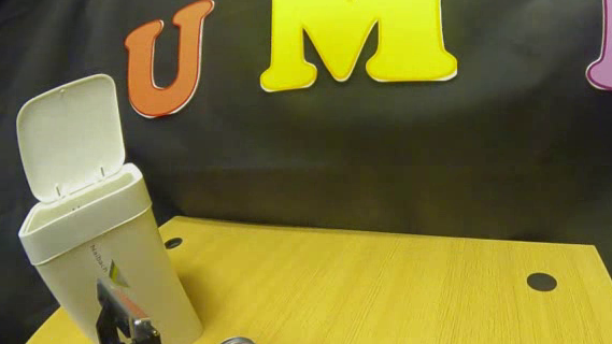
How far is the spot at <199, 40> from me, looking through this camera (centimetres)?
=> 70.3 centimeters.
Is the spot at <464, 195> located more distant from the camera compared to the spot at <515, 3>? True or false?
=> True.
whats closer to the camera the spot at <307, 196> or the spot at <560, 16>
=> The spot at <560, 16>.
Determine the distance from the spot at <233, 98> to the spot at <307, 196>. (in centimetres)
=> 28.4 centimeters.
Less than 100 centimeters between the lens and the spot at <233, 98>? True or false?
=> True.
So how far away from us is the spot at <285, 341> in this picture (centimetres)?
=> 45.3 centimeters.
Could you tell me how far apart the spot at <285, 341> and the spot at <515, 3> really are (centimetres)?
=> 69.8 centimeters.
